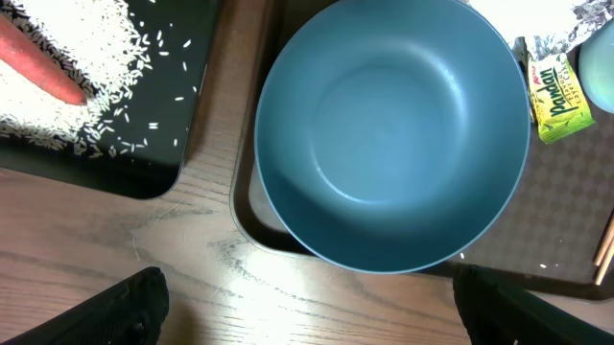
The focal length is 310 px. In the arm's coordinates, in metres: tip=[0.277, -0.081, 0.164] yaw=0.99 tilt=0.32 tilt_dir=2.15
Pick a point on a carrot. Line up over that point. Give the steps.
Carrot: at (22, 56)
Spot straight below the gripper: (283, 188)
Gap right in the image ≈ -0.174 m
Gap up in the image ≈ 0.092 m
Image right, in the arm's axes = (cos(yaw), sin(yaw)) = (cos(0.99), sin(0.99)) = (0.549, 0.836)
Image up, in the arm's axes = (-sin(yaw), cos(yaw)) = (-0.836, 0.549)
Move = gap right · image right + gap up · image up = -0.174 · (0.549, 0.836) + 0.092 · (-0.836, 0.549) = (-0.172, -0.095) m
Target = tip + move = (0.277, -0.081) + (-0.172, -0.095) = (0.105, -0.176) m
Length of the move = √((-0.172)² + (-0.095)²) = 0.196 m
Lined up already (within 0.02 m)? 0.196 ≥ 0.02, so no
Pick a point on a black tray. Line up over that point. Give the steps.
Black tray: at (547, 230)
Spot straight below the gripper: (283, 188)
Gap right in the image ≈ 0.259 m
Gap up in the image ≈ -0.052 m
Image right, in the arm's axes = (cos(yaw), sin(yaw)) = (cos(0.99), sin(0.99)) = (0.549, 0.836)
Image up, in the arm's axes = (-sin(yaw), cos(yaw)) = (-0.836, 0.549)
Move = gap right · image right + gap up · image up = 0.259 · (0.549, 0.836) + (-0.052) · (-0.836, 0.549) = (0.186, 0.188) m
Target = tip + move = (0.277, -0.081) + (0.186, 0.188) = (0.463, 0.107) m
Length of the move = √(0.186² + 0.188²) = 0.264 m
Lined up already (within 0.02 m)? 0.264 ≥ 0.02, so no
